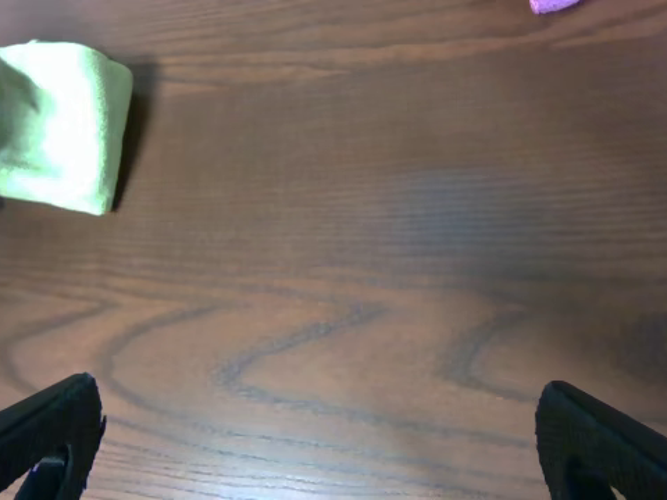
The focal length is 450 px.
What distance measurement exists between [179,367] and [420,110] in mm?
238

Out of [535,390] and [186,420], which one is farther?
[186,420]

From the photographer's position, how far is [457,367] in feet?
0.838

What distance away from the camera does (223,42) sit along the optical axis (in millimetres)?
381

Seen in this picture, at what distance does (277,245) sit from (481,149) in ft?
0.485

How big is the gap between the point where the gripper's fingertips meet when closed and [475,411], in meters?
0.180

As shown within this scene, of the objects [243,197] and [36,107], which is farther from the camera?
[36,107]

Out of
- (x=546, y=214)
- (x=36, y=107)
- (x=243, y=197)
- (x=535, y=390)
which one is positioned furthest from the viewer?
(x=36, y=107)

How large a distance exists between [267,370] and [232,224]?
106 millimetres

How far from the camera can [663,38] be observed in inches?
11.46

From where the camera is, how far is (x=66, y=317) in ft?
1.071

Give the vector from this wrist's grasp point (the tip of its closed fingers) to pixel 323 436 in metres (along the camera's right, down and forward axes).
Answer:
(-0.002, 0.073, 0.165)

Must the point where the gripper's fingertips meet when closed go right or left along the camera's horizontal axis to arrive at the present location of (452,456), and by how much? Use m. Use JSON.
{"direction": "right", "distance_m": 0.067}

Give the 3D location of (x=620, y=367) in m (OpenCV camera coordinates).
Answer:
(0.148, 0.061, 0.238)

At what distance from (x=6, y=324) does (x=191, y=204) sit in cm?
17.4

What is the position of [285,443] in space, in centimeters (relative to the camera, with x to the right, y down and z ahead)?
(-2.8, 11.3, 26.3)

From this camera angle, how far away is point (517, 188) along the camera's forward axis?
0.281 m

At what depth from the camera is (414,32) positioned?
33.7 centimetres

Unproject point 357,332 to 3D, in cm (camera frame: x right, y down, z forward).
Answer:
(1.4, 5.0, 27.4)

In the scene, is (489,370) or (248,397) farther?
(248,397)

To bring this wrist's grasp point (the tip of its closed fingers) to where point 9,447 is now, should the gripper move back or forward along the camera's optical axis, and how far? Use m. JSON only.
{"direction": "back", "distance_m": 0.028}

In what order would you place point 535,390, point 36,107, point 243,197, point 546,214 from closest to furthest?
point 535,390
point 546,214
point 243,197
point 36,107

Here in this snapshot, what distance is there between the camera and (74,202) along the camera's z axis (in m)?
0.331

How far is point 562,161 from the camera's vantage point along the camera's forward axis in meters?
0.280

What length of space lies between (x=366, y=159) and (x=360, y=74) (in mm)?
73

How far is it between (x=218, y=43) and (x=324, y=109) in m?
0.127

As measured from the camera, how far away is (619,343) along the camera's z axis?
9.52 inches
